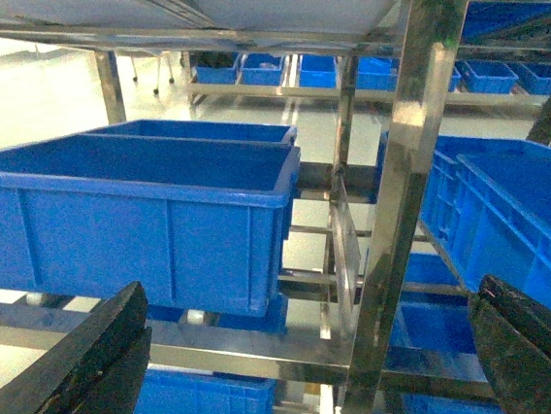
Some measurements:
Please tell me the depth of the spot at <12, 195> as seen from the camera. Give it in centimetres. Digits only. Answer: 49.2
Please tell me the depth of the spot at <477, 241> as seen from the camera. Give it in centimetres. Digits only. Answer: 55.7
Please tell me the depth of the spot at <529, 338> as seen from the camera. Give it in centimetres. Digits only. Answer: 7.9
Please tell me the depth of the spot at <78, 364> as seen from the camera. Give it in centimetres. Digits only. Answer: 7.1
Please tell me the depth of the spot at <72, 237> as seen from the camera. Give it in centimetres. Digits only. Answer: 50.4
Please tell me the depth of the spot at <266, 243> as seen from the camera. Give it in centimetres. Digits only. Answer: 47.2
